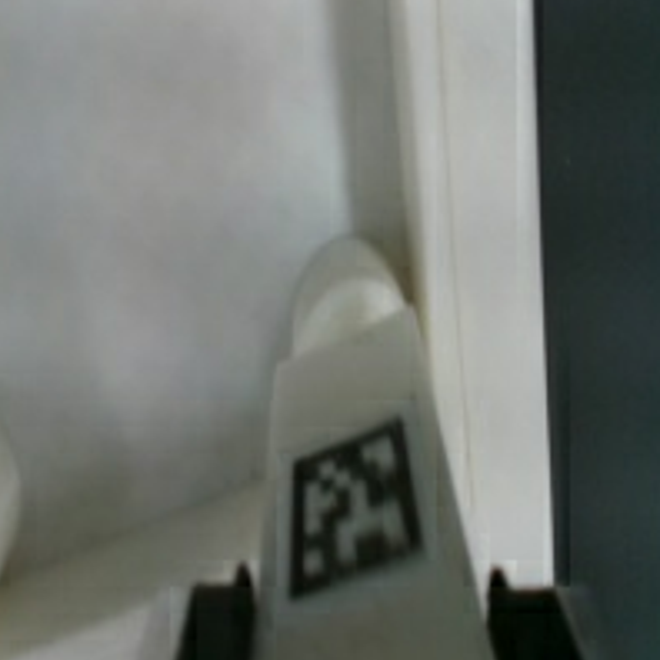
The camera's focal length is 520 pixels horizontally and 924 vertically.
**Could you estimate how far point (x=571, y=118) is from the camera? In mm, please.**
Somewhere near 150mm.

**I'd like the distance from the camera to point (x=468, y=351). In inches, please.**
It's about 5.1in away.

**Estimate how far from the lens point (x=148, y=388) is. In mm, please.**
It's about 152mm away.

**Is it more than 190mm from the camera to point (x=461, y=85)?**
No

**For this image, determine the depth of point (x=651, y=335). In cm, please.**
About 16.3cm from the camera.

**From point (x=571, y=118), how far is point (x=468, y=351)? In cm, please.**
Best guess: 5.5cm.

